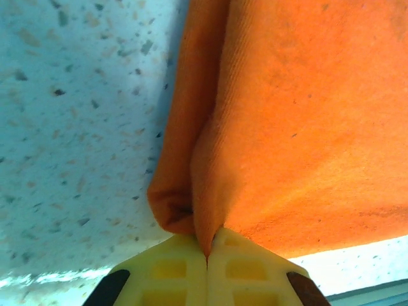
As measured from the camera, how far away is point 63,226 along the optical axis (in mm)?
76

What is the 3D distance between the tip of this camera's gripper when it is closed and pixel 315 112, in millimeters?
66

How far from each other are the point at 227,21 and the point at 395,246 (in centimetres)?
21.1

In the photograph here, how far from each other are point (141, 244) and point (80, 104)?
0.176ft

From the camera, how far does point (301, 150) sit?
3.97 inches

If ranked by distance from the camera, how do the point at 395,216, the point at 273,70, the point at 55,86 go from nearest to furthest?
the point at 55,86 < the point at 273,70 < the point at 395,216

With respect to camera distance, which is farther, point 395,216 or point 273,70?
point 395,216

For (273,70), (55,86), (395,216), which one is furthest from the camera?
(395,216)

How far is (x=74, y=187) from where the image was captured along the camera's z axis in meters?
0.073

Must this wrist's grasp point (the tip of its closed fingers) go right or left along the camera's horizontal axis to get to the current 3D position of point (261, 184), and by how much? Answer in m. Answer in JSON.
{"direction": "right", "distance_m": 0.022}

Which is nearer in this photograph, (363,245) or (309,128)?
(309,128)

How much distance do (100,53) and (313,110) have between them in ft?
0.253

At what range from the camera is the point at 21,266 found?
75mm

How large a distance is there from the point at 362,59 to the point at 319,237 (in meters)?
0.088

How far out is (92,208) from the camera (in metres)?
0.078

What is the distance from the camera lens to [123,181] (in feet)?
0.258

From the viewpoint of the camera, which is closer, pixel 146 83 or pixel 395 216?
pixel 146 83

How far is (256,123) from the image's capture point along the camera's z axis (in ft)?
0.285

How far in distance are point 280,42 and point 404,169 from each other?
0.351 ft

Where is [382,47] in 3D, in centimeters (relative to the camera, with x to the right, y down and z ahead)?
(7.0, -4.1, 9.6)

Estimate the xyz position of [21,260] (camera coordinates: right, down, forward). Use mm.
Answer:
(-56, 33, 75)

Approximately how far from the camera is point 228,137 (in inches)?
3.18

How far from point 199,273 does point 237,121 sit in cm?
4.6

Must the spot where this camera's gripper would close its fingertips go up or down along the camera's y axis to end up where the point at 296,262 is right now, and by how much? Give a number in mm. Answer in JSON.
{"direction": "down", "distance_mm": 27}

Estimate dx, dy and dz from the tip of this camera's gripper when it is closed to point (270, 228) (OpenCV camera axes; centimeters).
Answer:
(2.9, 0.0, 1.9)

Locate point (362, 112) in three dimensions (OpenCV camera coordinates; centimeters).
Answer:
(6.8, -1.7, 10.6)

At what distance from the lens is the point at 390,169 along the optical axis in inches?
5.02
